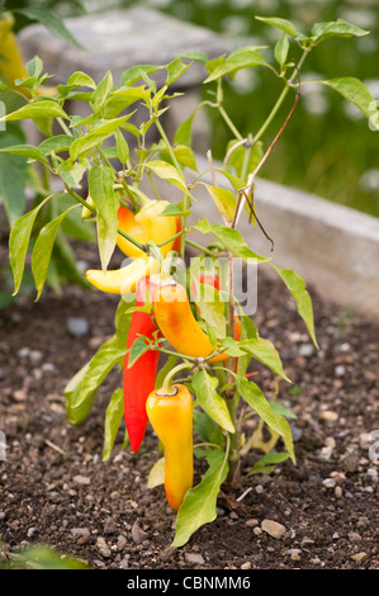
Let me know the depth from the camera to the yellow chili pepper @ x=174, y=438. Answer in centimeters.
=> Approx. 99.4 centimeters.
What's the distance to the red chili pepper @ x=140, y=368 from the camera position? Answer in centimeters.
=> Approx. 100.1 centimeters.
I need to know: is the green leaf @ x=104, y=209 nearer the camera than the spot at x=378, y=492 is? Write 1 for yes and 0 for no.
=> 1
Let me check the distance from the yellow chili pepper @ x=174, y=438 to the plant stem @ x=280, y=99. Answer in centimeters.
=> Approx. 26.0 centimeters.
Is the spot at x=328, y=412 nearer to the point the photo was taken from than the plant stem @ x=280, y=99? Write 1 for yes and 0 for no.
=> 0
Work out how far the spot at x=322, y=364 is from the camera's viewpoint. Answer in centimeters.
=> Approx. 132.3 centimeters.
